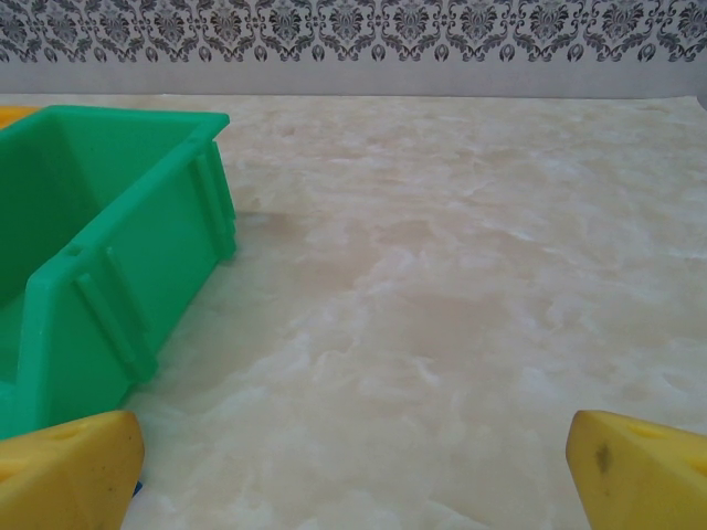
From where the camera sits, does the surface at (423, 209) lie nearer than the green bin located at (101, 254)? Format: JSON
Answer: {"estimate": false}
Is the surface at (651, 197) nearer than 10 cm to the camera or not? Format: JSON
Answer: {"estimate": false}
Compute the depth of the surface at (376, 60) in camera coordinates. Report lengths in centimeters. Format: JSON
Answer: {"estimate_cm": 42.2}
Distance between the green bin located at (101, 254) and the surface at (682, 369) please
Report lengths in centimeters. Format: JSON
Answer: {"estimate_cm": 25.4}
